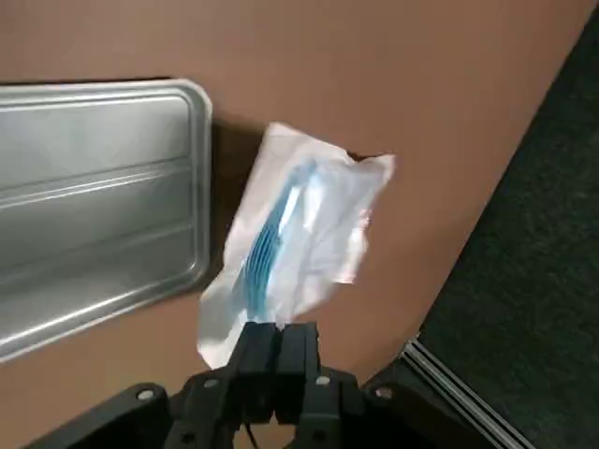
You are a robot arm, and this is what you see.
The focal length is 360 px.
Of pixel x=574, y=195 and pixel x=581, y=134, pixel x=581, y=134 is lower.
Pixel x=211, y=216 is 0.0 inches above the tabletop.
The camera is 7.0 inches above the tabletop.
